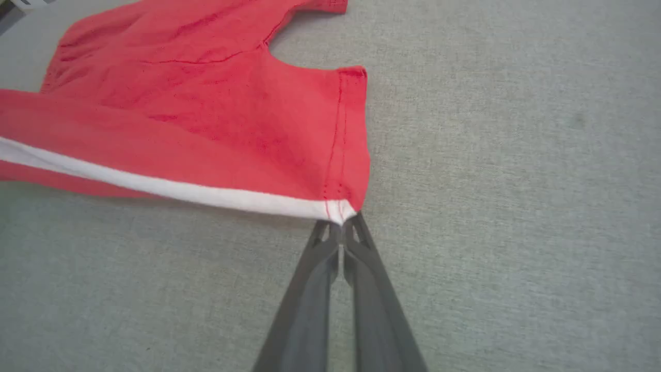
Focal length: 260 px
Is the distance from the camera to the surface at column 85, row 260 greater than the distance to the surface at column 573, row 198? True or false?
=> true
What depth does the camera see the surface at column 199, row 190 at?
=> 14.1 centimetres
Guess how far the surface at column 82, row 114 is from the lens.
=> 18.4 centimetres
